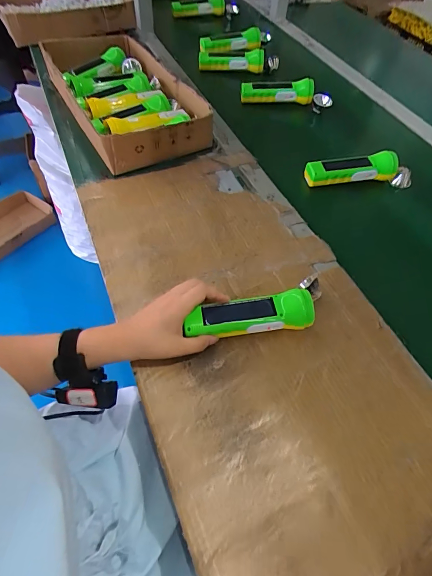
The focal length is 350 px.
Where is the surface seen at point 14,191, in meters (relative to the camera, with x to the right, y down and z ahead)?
(-0.909, -0.437, 1.570)

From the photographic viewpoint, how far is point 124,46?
807 mm

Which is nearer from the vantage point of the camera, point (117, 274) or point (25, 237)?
point (117, 274)

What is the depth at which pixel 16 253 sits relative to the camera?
4.533ft

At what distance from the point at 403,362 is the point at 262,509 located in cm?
25.2

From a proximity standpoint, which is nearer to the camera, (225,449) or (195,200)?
(225,449)

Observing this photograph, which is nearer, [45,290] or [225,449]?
[225,449]

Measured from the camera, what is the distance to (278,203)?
2.002 feet

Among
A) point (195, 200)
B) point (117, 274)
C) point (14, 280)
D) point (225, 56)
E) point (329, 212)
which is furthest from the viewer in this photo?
point (14, 280)

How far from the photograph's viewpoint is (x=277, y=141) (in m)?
0.999

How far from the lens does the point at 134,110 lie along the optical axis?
68.0 cm

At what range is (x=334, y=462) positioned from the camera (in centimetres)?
37.3

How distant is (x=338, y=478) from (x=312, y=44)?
1094 mm

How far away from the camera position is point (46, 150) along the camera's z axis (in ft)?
3.674

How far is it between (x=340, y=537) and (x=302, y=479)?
0.190 feet

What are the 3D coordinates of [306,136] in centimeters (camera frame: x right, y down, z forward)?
(23.4, -39.0, 89.9)

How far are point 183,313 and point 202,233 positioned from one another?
185 millimetres

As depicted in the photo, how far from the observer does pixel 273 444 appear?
1.247 feet

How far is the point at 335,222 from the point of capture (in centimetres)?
69.3

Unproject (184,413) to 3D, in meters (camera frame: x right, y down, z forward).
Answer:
(-0.036, 0.142, 0.395)

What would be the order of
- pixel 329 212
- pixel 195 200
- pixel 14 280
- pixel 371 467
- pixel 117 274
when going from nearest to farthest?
pixel 371 467, pixel 117 274, pixel 195 200, pixel 329 212, pixel 14 280

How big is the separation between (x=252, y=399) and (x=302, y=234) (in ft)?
0.951

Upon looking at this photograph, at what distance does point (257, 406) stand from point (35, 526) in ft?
0.838
